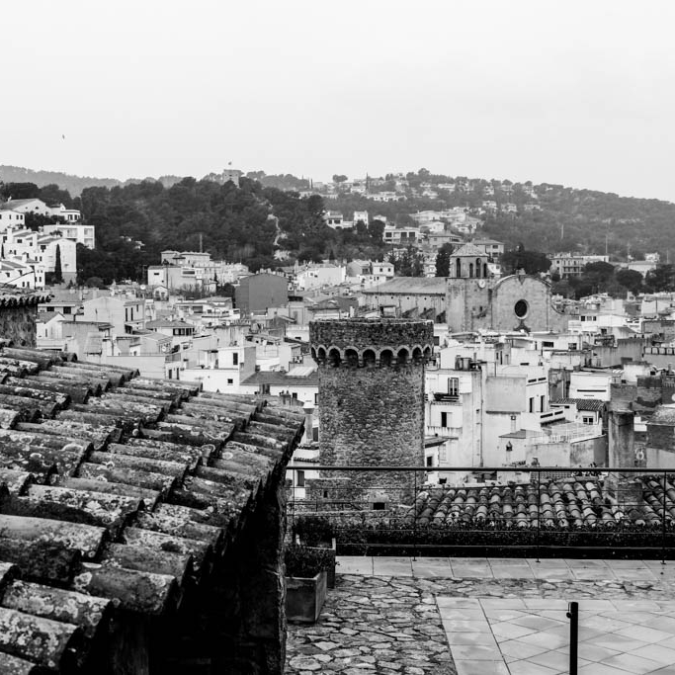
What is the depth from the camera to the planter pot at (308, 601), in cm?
775.4
